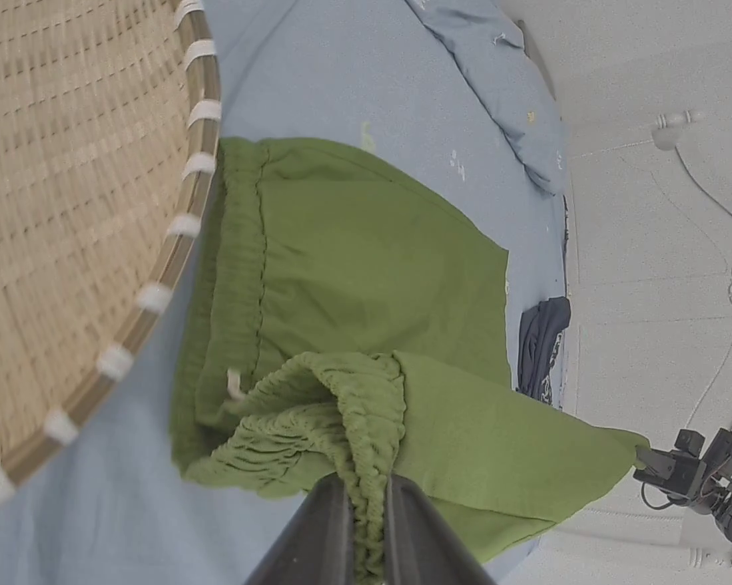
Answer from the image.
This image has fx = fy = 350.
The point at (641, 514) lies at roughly 64.7 cm from the camera.
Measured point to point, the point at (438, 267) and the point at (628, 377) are 83.1 cm apart.
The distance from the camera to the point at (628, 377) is 80.9 cm.
